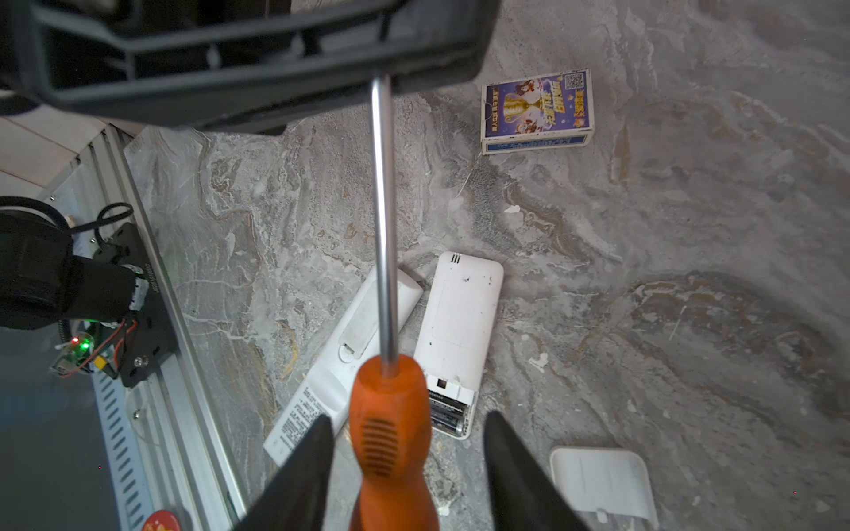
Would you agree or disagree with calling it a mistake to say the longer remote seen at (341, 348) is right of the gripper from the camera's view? Agree.
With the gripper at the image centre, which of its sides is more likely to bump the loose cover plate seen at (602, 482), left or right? Right.
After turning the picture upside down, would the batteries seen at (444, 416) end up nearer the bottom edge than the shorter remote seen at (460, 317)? No.
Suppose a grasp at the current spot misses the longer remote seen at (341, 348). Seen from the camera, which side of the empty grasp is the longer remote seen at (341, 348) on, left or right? Left.
